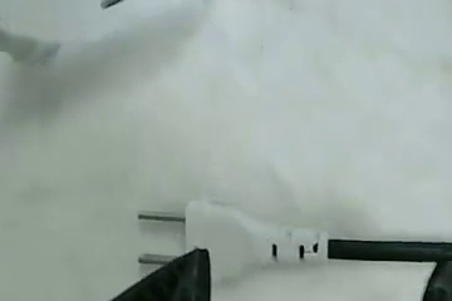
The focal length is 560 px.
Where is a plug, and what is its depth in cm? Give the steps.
Pixel: (239, 243)
Opposite edges: (221, 279), (239, 211)
Apparent span = sqrt((239 - 221)^2 + (279 - 211)^2) = 70 px
Real span ≈ 2.1 cm
Depth = focal length * real span / apparent span = 560 * 2.1 / 70 = 16.8 cm
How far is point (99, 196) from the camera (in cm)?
17.2
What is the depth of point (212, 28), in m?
0.156
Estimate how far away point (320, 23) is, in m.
0.149
